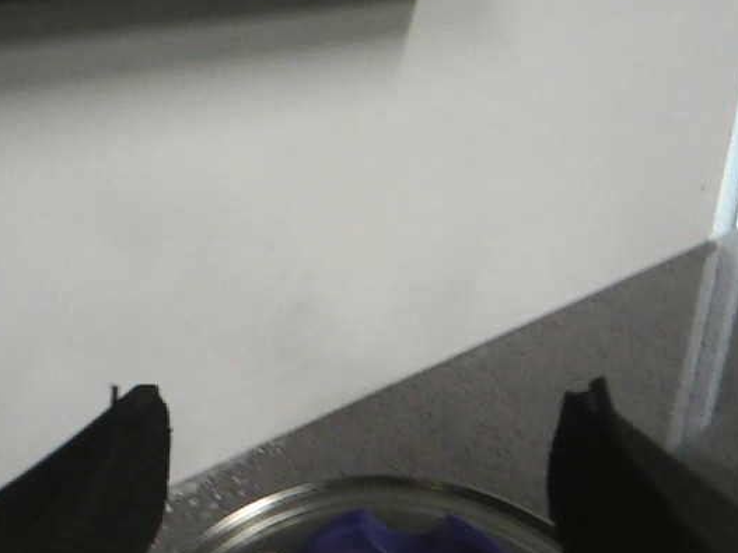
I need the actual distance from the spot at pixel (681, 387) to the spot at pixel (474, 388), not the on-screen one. Roughly 0.159 m
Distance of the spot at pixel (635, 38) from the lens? Roughly 0.524 m
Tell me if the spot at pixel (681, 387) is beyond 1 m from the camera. No
